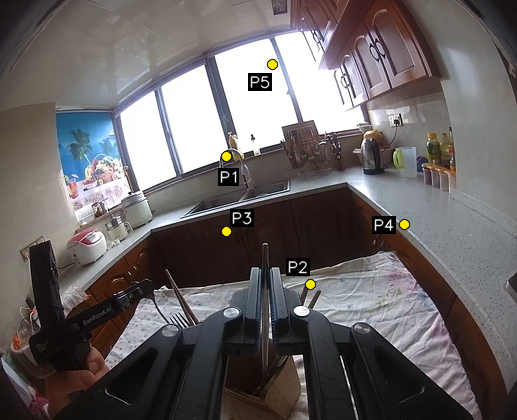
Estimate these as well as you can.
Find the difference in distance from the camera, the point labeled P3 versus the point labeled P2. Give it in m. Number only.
0.83
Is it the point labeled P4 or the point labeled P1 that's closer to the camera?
point labeled P4
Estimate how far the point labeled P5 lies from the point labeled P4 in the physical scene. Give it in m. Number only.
1.84
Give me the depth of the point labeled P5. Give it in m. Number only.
1.46
